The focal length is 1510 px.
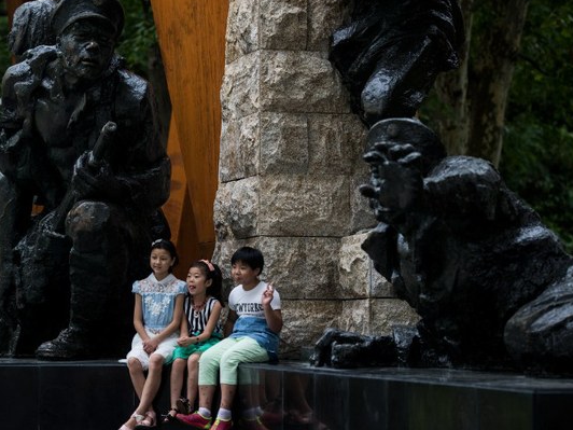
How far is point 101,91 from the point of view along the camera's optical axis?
9.18m

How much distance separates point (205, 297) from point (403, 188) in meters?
2.53

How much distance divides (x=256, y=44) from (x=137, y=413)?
2.66 meters

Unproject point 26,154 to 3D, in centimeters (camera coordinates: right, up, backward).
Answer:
(-163, 38, -943)

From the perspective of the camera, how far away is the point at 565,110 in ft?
74.1

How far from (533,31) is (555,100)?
1677 mm

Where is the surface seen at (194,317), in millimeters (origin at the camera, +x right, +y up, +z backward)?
(-523, -581, -8568)

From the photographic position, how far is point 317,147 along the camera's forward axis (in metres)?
9.52

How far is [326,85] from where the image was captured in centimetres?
954

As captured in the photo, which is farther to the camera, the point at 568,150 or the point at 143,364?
the point at 568,150

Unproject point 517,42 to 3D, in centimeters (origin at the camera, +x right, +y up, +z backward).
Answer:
(300, 224, -1957)

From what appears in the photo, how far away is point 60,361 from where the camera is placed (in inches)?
346

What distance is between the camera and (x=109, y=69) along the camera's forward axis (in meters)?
9.23

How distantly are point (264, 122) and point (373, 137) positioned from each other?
2795 mm

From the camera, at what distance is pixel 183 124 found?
1164cm

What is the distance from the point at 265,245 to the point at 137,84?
4.17 feet

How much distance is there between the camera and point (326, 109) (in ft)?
31.3

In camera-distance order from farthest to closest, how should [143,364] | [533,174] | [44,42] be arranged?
[533,174]
[44,42]
[143,364]

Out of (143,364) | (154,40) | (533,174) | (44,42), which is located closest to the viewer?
(143,364)

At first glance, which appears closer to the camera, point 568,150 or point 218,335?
point 218,335

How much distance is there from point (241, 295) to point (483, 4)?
37.1ft

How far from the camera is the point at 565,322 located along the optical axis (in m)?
5.88
